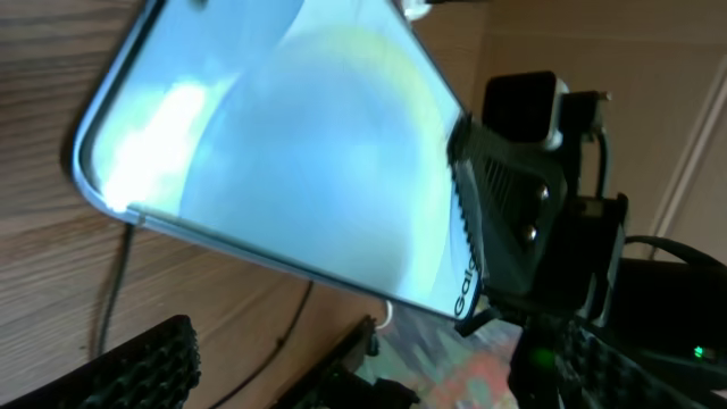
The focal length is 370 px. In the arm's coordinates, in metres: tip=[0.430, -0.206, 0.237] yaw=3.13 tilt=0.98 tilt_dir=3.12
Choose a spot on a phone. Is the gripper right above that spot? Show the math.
Phone: at (274, 114)
Where the gripper would land: (20, 153)
Error right in the image: about -0.007 m, ignoring height (the point only appears right of the landing spot because of the viewpoint)
Error up in the image: about 0.056 m
Image right, in the arm's axes = (cos(yaw), sin(yaw)) = (cos(3.13), sin(3.13)) = (-1.000, 0.012)
Image up, in the arm's axes = (-sin(yaw), cos(yaw)) = (-0.012, -1.000)
Move = error right * image right + error up * image up = -0.007 * (-1.000, 0.012) + 0.056 * (-0.012, -1.000) = (0.006, -0.056) m
New position = tip + move = (0.430, -0.206) + (0.006, -0.056) = (0.436, -0.262) m
Distance to move = sqrt(0.006^2 + (-0.056)^2) = 0.056 m
Lined up (within 0.02 m)? 0.056 >= 0.02, so no
